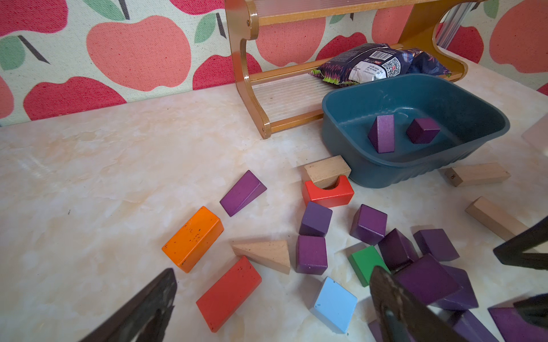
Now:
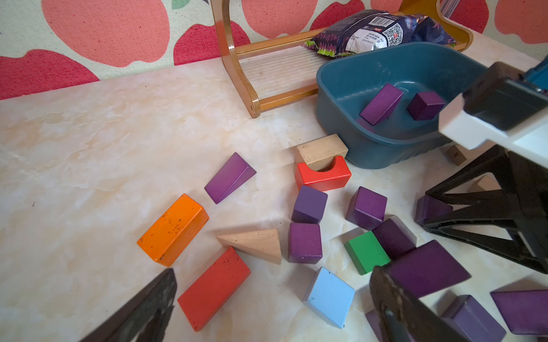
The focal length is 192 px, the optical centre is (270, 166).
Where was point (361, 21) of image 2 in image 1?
[363, 54]
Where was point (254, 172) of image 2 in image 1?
[265, 188]
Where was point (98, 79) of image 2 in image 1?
[125, 101]
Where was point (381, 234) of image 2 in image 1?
[382, 248]
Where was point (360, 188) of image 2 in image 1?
[362, 205]
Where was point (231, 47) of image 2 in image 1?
[246, 77]
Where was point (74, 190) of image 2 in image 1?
[104, 200]
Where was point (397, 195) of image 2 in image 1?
[398, 213]
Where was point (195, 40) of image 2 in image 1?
[212, 68]
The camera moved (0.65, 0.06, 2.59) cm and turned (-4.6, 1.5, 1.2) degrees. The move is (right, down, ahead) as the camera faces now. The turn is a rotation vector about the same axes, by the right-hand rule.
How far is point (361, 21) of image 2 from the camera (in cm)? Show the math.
Same point in image 1: (363, 54)
Lens distortion: small, but non-square pixels can throw off triangulation
Depth ≈ 35.0 cm
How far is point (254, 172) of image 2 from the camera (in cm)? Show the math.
Same point in image 1: (265, 188)
Lens distortion: small
Without the rotation = (265, 188) rotated by (4.6, -1.5, -1.2) degrees = (260, 173)
Parallax in x = 260 − 254 = 6 px, too small to triangulate
Depth ≈ 24.9 cm
